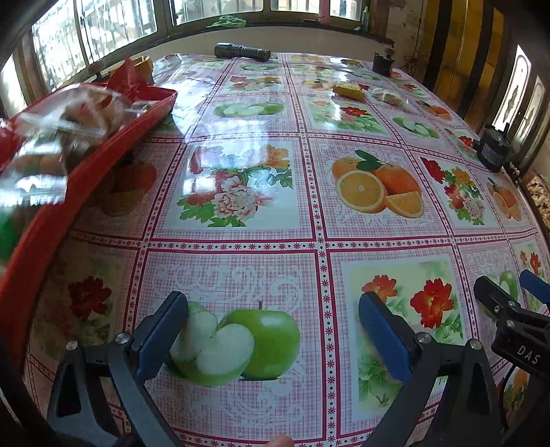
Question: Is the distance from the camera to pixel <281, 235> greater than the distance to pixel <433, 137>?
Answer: No

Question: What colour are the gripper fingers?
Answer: Black

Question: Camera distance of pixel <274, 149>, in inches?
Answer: About 7.1 inches

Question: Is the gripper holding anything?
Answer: No, its fingers are open with nothing between them.

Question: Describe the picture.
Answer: A black gripper is above a table covered with a fruit and flower patterned cloth, with a red container of packaged items on the left and a few small objects at the far end.

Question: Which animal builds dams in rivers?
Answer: The beaver

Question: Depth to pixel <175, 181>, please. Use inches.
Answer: About 6.3 inches

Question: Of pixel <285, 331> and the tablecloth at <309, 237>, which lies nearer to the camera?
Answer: Pixel <285, 331>

